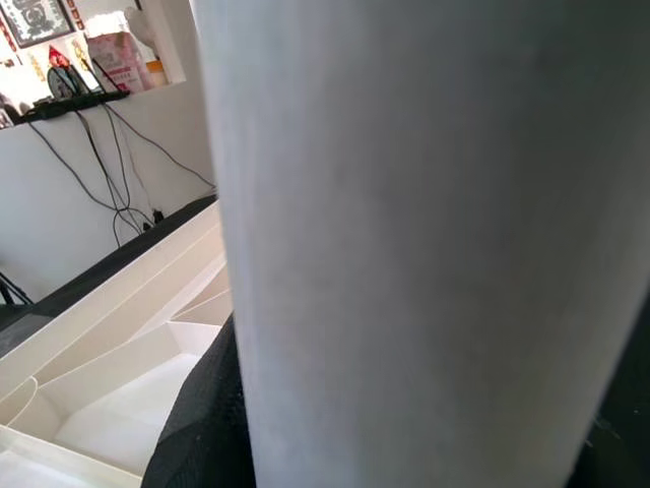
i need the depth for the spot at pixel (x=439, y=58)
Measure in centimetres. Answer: 4 cm
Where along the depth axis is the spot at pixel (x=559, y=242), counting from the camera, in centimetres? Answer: 5 cm
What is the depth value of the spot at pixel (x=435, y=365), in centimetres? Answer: 5 cm
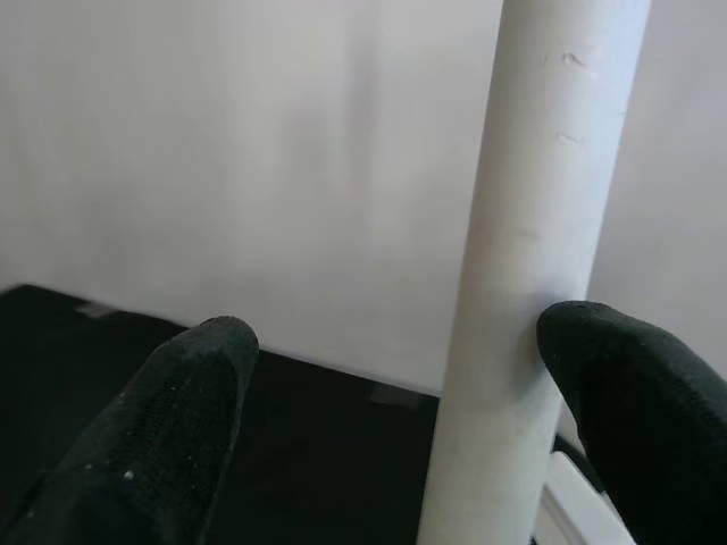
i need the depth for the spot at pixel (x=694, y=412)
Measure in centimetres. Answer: 6 cm
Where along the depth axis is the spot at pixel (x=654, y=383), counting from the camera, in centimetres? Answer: 7 cm
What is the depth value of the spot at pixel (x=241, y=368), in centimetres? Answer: 9 cm
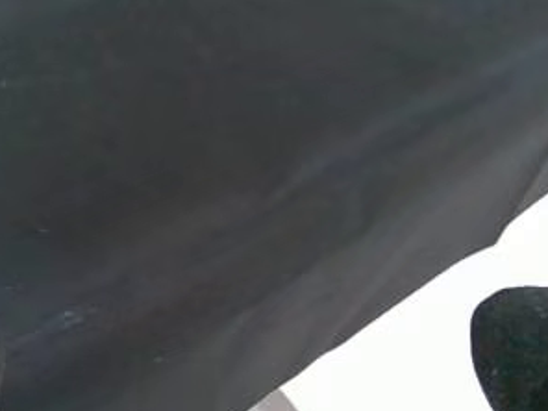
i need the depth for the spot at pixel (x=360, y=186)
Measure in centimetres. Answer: 24 cm
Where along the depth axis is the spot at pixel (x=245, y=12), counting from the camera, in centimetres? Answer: 25 cm
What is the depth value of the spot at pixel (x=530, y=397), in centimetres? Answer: 9 cm
